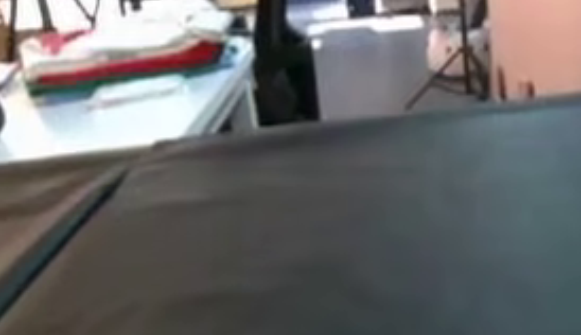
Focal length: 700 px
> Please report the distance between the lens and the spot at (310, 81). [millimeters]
2173mm
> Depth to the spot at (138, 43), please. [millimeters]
1070mm
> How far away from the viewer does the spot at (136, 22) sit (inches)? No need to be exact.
45in
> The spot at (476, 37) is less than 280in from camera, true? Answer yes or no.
yes
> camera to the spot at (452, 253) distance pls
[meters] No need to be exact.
0.43m
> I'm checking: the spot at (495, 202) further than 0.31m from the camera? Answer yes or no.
yes
